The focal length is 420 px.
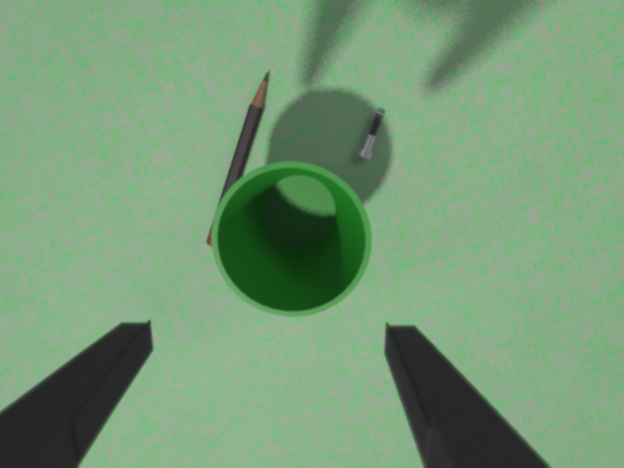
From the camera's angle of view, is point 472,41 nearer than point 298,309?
No

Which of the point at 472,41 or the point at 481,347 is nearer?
the point at 472,41

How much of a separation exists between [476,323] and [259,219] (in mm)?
174

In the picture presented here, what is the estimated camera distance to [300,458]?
34.2 centimetres

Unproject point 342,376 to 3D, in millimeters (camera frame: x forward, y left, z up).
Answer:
(323, -23, -110)

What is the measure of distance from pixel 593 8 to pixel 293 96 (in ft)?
0.611

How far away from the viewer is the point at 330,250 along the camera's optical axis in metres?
0.267

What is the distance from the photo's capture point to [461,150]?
0.921 ft

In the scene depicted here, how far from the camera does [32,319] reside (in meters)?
0.317

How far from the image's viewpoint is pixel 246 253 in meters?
0.244

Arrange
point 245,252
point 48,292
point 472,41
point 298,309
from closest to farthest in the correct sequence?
1. point 298,309
2. point 245,252
3. point 472,41
4. point 48,292

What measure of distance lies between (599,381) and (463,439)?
0.316 m

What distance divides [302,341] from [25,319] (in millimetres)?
220

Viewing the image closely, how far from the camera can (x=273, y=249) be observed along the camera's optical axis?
27.8cm

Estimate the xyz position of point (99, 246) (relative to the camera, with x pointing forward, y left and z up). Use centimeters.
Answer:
(30.2, 15.8, -0.9)

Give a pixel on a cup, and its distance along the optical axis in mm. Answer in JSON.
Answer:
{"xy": [292, 239], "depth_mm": 293}

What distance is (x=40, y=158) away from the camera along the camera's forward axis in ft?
0.941

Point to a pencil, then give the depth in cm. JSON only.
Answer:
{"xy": [244, 142], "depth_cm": 27.3}

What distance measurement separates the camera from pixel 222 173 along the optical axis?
0.287 meters

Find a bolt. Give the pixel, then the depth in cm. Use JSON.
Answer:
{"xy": [370, 137], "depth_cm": 27.2}
